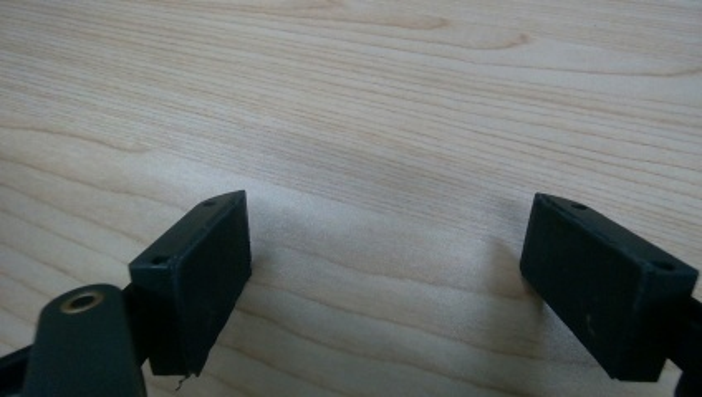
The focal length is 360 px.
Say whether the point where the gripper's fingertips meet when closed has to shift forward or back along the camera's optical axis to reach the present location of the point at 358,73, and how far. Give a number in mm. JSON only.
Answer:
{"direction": "forward", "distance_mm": 26}

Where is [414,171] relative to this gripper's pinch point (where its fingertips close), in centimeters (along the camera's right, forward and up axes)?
(1.2, 0.5, 1.5)

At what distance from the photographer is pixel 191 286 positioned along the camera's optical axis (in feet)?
0.211

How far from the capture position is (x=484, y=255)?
104 millimetres

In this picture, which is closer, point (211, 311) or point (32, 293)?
point (211, 311)

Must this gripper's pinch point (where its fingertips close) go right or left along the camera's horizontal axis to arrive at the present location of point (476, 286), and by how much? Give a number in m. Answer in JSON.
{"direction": "right", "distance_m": 0.026}

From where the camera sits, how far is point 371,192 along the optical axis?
0.374 ft

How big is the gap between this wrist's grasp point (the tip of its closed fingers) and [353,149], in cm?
2.6

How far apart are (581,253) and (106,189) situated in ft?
0.436

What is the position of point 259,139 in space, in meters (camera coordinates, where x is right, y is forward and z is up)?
(-0.031, 0.124, 0.020)

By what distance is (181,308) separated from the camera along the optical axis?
0.202 feet

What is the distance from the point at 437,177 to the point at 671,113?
0.090 meters

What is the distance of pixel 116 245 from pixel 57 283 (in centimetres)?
1.8

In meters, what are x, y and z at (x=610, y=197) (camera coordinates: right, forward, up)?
(0.081, 0.112, 0.000)

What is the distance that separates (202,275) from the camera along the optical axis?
6.8 centimetres

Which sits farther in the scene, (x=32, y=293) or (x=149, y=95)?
(x=149, y=95)

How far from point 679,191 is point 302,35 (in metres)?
0.145

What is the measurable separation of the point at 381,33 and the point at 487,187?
3.14 inches

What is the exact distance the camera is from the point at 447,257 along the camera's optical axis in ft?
0.340

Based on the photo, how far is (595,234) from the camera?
6.8 cm

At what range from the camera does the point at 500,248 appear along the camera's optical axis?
0.104 m

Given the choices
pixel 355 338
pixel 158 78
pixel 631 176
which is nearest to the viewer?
pixel 355 338

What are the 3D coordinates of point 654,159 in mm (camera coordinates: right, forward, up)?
(101, 118, 13)

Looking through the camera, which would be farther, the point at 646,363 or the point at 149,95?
the point at 149,95

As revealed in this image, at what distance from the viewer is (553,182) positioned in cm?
11.5

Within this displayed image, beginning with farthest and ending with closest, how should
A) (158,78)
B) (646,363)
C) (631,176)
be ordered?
(158,78)
(631,176)
(646,363)

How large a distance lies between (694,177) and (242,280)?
14.3cm
